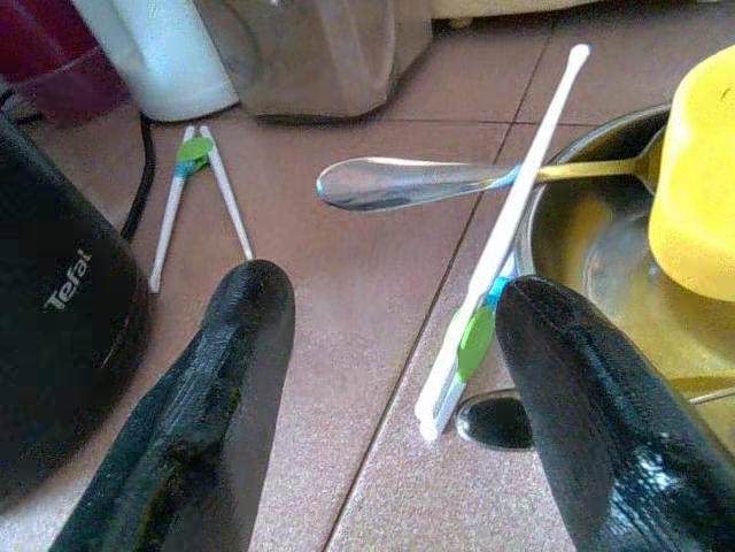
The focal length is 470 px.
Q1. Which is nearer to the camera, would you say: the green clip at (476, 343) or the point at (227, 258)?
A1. The green clip at (476, 343)

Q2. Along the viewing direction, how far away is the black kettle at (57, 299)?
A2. About 0.170 metres

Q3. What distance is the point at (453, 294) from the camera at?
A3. About 0.193 metres

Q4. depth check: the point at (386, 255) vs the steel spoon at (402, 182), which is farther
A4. The point at (386, 255)

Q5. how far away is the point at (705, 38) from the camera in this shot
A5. About 0.260 metres

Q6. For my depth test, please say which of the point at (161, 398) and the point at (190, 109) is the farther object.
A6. The point at (190, 109)

